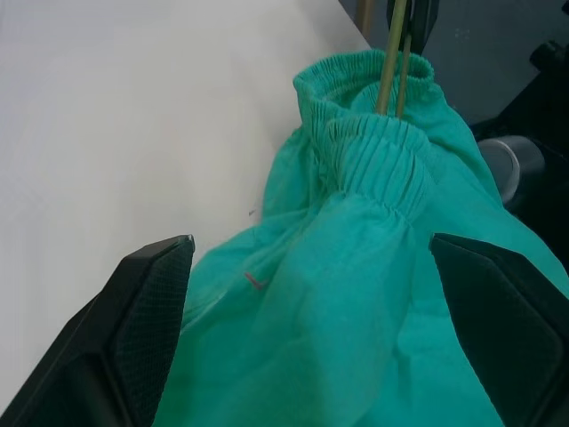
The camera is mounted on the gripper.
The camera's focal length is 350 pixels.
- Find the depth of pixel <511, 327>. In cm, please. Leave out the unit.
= 7.1
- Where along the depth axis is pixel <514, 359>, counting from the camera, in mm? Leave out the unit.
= 70
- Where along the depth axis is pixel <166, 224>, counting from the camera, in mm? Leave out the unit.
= 238
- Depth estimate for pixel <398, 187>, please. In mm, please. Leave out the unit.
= 130
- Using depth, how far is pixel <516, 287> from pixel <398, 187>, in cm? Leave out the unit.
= 6.5
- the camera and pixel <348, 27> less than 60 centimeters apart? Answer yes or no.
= Yes.
